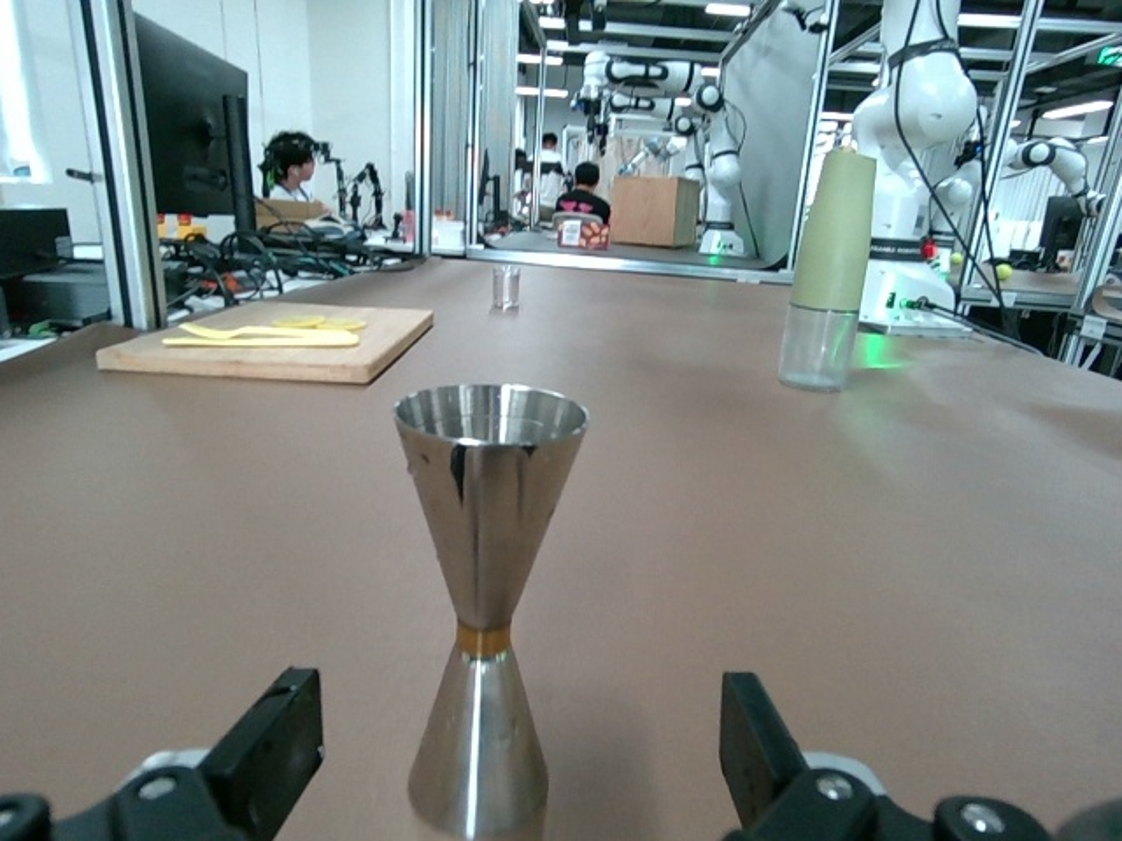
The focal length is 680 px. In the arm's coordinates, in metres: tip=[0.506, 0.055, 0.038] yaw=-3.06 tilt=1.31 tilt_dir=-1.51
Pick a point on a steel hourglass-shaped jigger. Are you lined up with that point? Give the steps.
Steel hourglass-shaped jigger: at (488, 447)
Spot straight below the gripper: (524, 684)
Error right in the image ≈ -0.009 m
Error up in the image ≈ 0.002 m
Image right, in the arm's axes = (cos(yaw), sin(yaw)) = (cos(-3.06), sin(-3.06)) = (-0.997, -0.082)
Image up, in the arm's axes = (-sin(yaw), cos(yaw)) = (0.082, -0.997)
Move = error right × image right + error up × image up = -0.009 × (-0.997, -0.082) + 0.002 × (0.082, -0.997) = (0.009, -0.001) m
Target = tip + move = (0.506, 0.055) + (0.009, -0.001) = (0.515, 0.054) m
Distance to move = √(0.009² + (-0.001)²) = 0.009 m
Lined up (within 0.02 m)? 0.009 < 0.02, so yes
